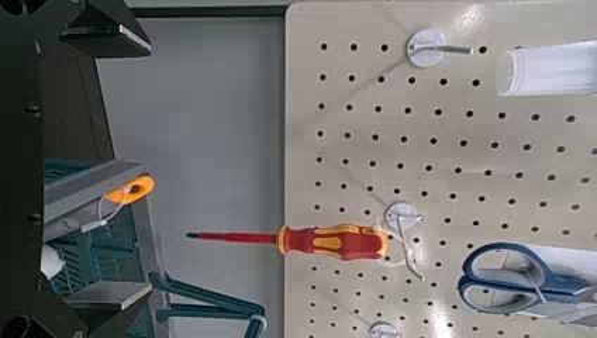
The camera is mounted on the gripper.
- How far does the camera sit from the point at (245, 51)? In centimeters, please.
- Maybe 34.9 centimeters.
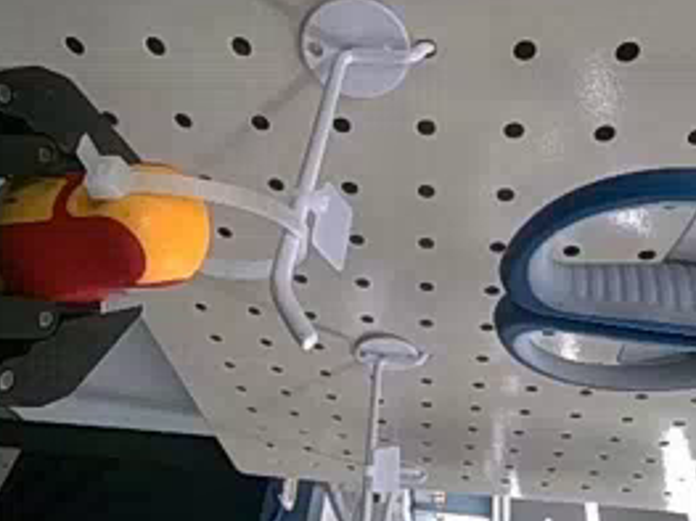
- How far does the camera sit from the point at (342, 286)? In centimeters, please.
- Maybe 26.6 centimeters.
